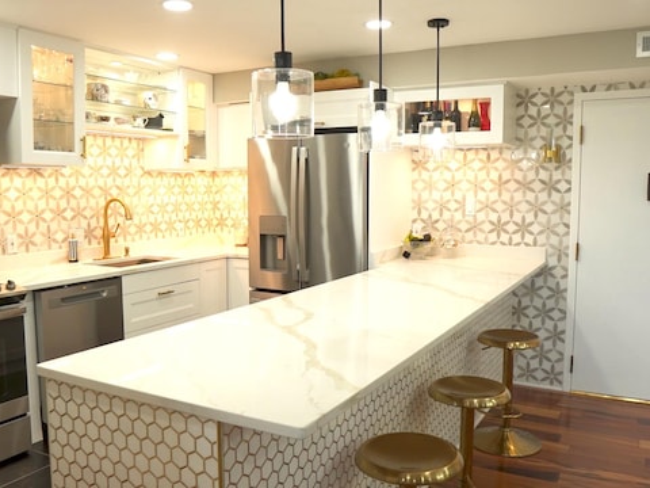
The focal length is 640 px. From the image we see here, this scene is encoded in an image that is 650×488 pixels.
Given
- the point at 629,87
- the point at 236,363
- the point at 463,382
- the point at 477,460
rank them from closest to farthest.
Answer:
the point at 236,363
the point at 463,382
the point at 477,460
the point at 629,87

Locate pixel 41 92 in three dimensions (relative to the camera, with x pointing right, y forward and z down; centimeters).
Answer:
(-165, 369, -88)

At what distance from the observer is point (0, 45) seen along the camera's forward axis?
3.45 metres

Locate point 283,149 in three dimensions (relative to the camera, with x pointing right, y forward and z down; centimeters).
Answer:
(-29, 441, -65)

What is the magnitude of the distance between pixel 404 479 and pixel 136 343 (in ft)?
3.22

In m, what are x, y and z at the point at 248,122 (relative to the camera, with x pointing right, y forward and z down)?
(-0.60, 4.95, -0.94)

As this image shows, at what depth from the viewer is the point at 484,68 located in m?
4.03

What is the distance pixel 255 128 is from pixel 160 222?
10.5ft

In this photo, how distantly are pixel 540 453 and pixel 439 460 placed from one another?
5.92 feet

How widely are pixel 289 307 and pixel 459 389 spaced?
2.61 ft

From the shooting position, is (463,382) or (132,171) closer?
(463,382)

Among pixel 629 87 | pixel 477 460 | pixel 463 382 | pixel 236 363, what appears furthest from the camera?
pixel 629 87

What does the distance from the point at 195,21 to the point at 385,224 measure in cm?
180

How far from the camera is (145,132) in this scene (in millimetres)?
4469

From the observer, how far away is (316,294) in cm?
306

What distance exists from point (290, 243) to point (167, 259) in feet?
2.85

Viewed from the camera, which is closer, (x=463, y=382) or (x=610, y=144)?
(x=463, y=382)

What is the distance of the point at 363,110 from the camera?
2.64 meters

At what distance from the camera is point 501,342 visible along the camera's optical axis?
3361mm

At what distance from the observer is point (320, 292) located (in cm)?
313

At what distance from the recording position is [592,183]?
432cm

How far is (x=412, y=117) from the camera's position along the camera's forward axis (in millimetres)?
4398

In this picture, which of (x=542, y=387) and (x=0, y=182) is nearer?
(x=0, y=182)
